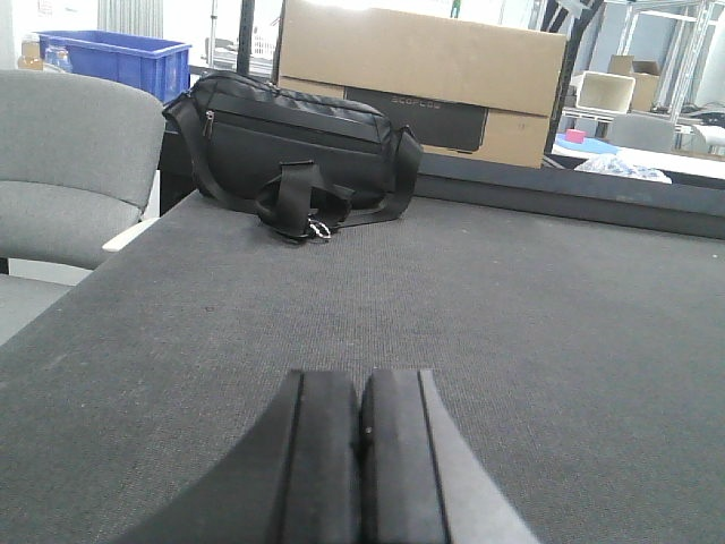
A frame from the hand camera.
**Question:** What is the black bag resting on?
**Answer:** The dark grey tabletop

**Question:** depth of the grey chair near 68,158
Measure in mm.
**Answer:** 1172mm

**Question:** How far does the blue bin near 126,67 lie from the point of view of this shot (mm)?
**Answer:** 1430mm

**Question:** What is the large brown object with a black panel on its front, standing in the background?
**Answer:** It is a cardboard box.

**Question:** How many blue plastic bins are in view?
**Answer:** One

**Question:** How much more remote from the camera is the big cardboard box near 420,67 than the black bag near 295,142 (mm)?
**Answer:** 122mm

